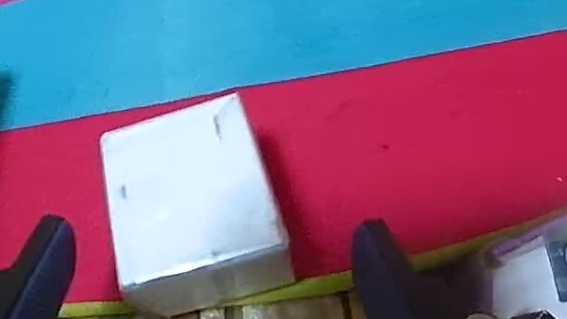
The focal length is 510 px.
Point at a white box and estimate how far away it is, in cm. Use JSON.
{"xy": [195, 202], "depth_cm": 12.8}
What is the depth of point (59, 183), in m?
0.163
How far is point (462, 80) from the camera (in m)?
0.158
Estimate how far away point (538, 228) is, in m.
0.123
